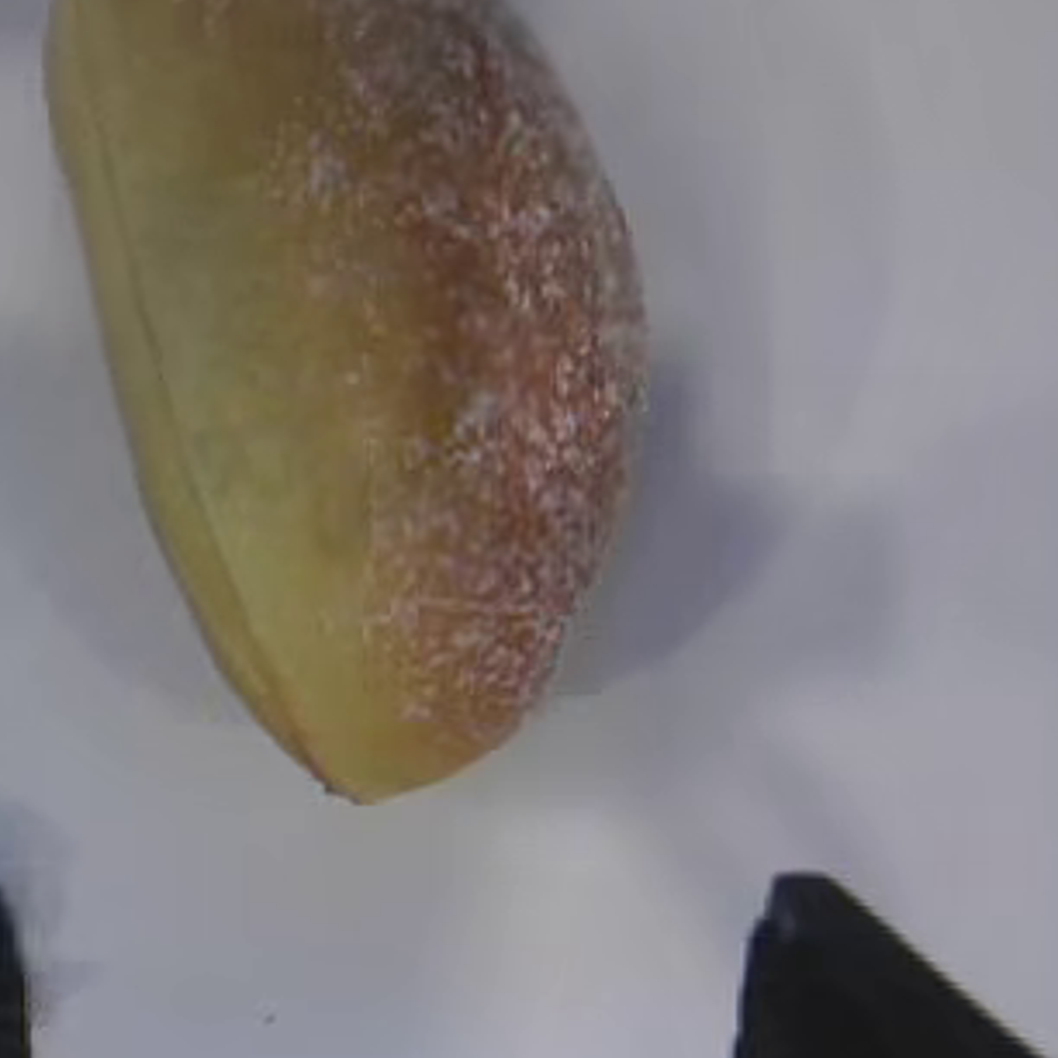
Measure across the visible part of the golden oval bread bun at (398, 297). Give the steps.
Physical size ≈ 6.0 cm
Edges: (111, 369), (630, 239)
Apparent size = √((630 - 111)² + (369 - 239)²) = 535 px
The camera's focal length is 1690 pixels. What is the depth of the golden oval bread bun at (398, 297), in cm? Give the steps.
Depth = focal length · physical size / apparent size = 1690 · 6.0 / 535 = 19.0 cm
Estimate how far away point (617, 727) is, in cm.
22.8
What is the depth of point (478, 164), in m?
0.173
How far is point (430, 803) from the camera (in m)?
0.230
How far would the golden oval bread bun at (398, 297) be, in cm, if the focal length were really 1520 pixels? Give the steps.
Depth = focal length · physical size / apparent size = 1520 · 6.0 / 535 = 17.0 cm
